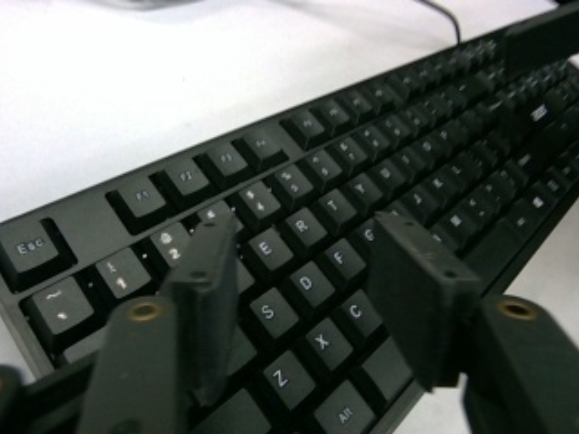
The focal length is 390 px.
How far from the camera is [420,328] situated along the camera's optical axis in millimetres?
78

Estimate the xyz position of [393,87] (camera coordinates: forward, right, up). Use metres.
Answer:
(0.232, 0.061, 0.076)

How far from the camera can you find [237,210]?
152 mm

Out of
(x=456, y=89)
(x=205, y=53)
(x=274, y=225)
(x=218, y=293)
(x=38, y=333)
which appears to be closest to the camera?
(x=218, y=293)

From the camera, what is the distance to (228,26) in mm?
245

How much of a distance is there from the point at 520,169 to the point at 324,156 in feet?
0.411

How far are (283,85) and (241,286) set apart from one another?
0.464 ft

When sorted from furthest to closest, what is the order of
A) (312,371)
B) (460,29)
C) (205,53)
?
(460,29)
(205,53)
(312,371)

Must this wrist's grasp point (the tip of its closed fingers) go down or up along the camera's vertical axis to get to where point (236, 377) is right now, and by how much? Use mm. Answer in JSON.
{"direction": "down", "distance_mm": 41}

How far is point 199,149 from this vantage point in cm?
15.8

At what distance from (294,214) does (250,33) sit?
0.483 feet

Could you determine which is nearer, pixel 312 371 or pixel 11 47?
pixel 312 371

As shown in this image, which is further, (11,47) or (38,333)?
(11,47)

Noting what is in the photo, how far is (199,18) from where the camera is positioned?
0.784 feet

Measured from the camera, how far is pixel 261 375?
121 mm

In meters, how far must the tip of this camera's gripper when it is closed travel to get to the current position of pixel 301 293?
0.032

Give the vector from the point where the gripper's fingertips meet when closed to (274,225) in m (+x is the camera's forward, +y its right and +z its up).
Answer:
(0.041, -0.011, 0.004)

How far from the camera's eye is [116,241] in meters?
0.129

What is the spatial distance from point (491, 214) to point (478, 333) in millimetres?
148

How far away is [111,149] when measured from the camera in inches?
6.62

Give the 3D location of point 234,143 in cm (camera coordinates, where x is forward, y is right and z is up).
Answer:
(16.8, -2.4, 3.1)

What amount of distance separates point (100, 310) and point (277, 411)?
62 mm

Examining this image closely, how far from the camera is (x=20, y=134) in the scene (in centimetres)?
15.7

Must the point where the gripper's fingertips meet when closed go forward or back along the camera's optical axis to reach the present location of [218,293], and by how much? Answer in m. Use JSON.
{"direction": "back", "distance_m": 0.041}

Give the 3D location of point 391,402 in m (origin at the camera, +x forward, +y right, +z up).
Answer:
(0.135, 0.035, -0.064)

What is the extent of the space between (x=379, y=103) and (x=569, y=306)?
14.6 cm
